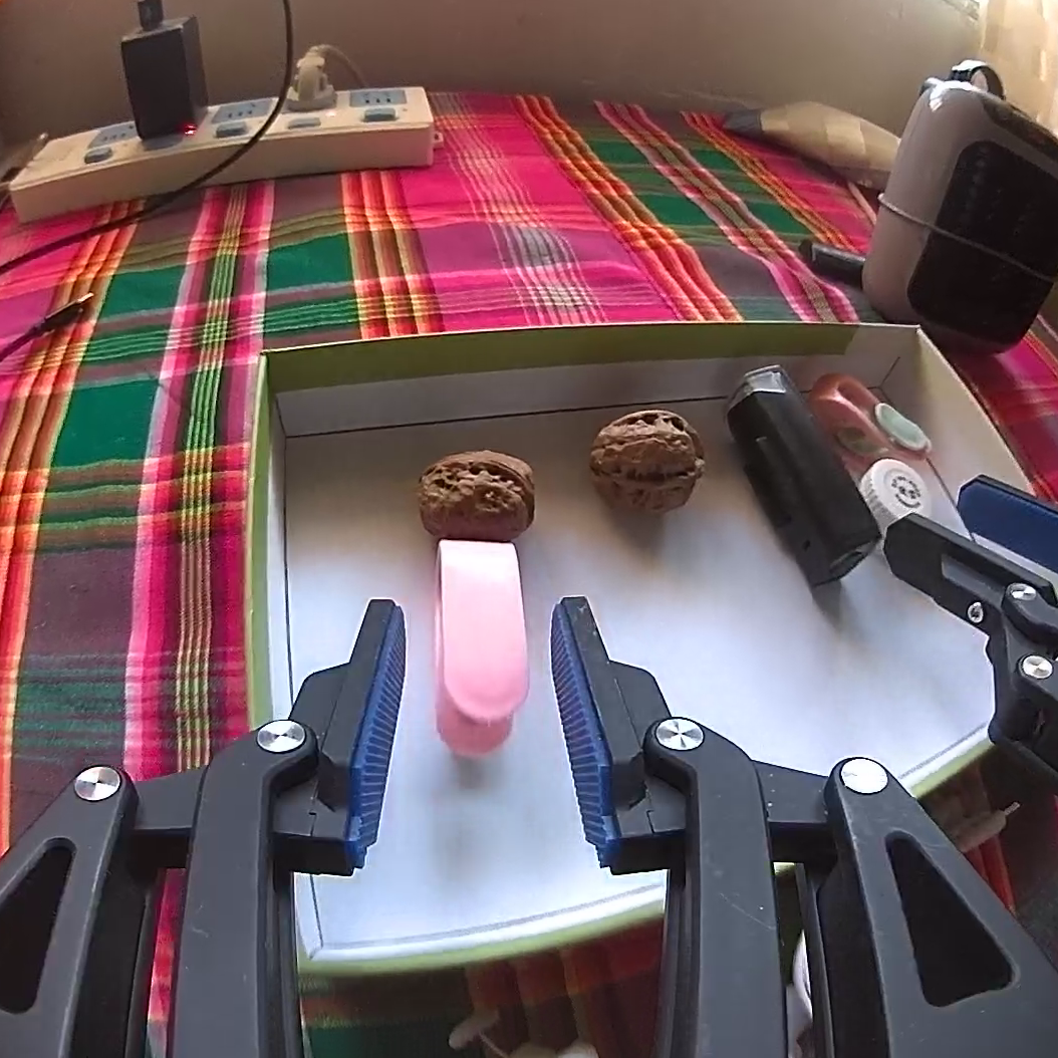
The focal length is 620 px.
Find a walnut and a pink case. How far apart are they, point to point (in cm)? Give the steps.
Walnut: pixel (644, 463), depth: about 15.9 cm
Pink case: pixel (483, 672), depth: about 12.0 cm
Difference in the image plane: about 6.0 cm
Depth difference = 15.9 - 12.0 = 3.9 cm
Distance = sqrt(difference in the image plane^2 + depth difference^2) = sqrt(6.0^2 + 3.9^2) = 7.2 cm
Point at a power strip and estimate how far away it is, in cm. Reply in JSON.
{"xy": [371, 127], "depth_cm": 29.3}
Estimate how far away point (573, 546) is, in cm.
16.8
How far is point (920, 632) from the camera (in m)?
0.154
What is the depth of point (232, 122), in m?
0.291
